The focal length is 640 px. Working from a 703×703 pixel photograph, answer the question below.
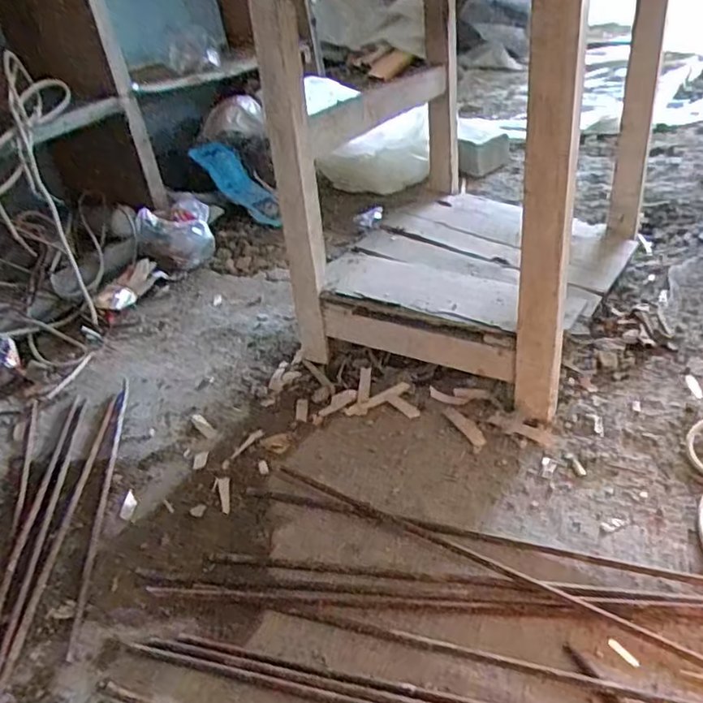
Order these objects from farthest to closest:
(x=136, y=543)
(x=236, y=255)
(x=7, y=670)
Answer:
(x=236, y=255), (x=136, y=543), (x=7, y=670)

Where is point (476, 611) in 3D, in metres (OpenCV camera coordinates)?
(0.135, 0.281, 0.688)

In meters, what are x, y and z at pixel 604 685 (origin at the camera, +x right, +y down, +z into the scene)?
(0.241, 0.318, 0.606)

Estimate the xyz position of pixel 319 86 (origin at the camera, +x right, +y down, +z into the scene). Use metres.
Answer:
(-0.098, -0.810, 1.947)

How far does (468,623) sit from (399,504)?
0.638ft

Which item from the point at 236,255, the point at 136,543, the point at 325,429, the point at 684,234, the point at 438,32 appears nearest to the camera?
the point at 136,543

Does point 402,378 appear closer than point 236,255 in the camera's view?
Yes

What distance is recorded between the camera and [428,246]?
1204 mm

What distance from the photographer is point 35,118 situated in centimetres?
128.9

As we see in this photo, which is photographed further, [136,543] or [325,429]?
[325,429]

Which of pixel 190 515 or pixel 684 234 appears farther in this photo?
pixel 684 234

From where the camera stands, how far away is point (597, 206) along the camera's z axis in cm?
164.5

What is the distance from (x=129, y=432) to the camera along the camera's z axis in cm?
104.5

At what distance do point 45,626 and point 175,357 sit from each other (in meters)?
0.570

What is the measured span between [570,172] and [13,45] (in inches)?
46.25

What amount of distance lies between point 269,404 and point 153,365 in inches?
10.96

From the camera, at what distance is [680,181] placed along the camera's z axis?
1679mm

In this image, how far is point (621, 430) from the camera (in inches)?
35.73

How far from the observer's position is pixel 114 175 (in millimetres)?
1507

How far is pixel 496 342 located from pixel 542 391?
95 millimetres

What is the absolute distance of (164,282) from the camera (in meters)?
1.476

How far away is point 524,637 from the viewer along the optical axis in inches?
25.92

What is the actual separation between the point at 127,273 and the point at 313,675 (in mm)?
1059
